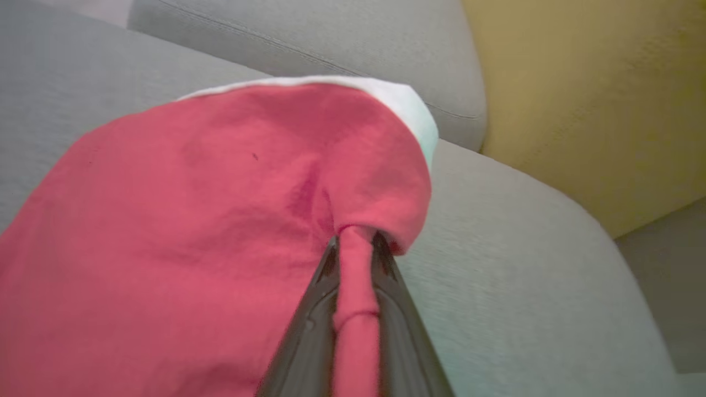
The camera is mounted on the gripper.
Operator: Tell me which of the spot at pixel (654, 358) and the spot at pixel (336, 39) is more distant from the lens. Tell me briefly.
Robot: The farther one is the spot at pixel (336, 39).
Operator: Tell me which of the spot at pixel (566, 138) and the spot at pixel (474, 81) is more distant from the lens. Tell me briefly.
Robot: The farther one is the spot at pixel (474, 81).
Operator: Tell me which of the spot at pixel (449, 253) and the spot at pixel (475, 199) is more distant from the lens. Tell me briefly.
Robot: The farther one is the spot at pixel (475, 199).
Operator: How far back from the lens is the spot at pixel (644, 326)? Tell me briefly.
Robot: Approximately 0.238 m.
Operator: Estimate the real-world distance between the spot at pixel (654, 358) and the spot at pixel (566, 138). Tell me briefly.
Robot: Close to 0.271 m.
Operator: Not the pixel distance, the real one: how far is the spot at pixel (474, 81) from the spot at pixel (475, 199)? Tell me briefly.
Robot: That's roughly 0.328 m.
